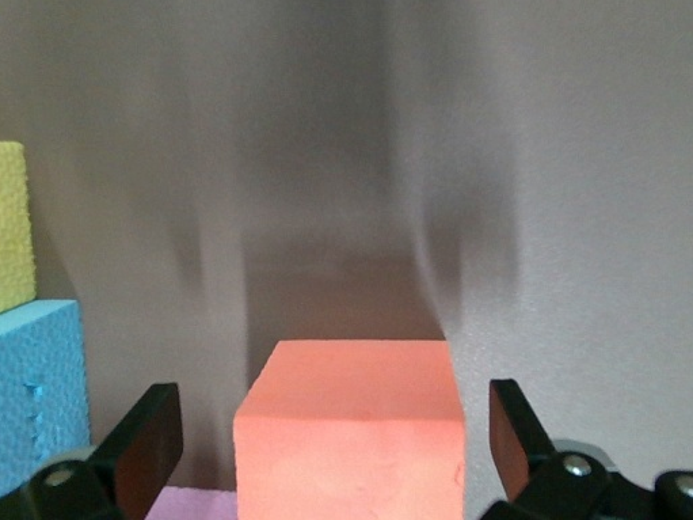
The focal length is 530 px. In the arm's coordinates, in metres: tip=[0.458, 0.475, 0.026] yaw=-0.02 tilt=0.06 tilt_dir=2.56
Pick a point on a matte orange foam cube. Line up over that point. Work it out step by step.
Matte orange foam cube: pixel (350, 428)
Where the gripper would land: (335, 387)
Error right in the picture ≈ 0.008 m
Error up in the picture ≈ 0.004 m
Picture right, in the arm's axes = (cos(yaw), sin(yaw)) = (cos(-0.02), sin(-0.02)) = (1.000, -0.020)
Picture up, in the arm's axes = (-sin(yaw), cos(yaw)) = (0.020, 1.000)
Move = error right · picture right + error up · picture up = 0.008 · (1.000, -0.020) + 0.004 · (0.020, 1.000) = (0.008, 0.004) m
New position = tip + move = (0.458, 0.475) + (0.008, 0.004) = (0.466, 0.479) m
Distance to move = √(0.008² + 0.004²) = 0.009 m
Lined up to begin with (within 0.02 m)? 0.009 < 0.02, so yes
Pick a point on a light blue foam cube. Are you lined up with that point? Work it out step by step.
Light blue foam cube: pixel (7, 390)
Where the gripper would land: (335, 387)
Error right in the picture ≈ -0.104 m
Error up in the picture ≈ -0.001 m
Picture right, in the arm's axes = (cos(yaw), sin(yaw)) = (cos(-0.02), sin(-0.02)) = (1.000, -0.020)
Picture up, in the arm's axes = (-sin(yaw), cos(yaw)) = (0.020, 1.000)
Move = error right · picture right + error up · picture up = -0.104 · (1.000, -0.020) + (-0.001) · (0.020, 1.000) = (-0.104, 0.001) m
New position = tip + move = (0.458, 0.475) + (-0.104, 0.001) = (0.354, 0.476) m
Distance to move = √((-0.104)² + 0.001²) = 0.104 m
Lined up (within 0.02 m)? 0.104 ≥ 0.02, so no
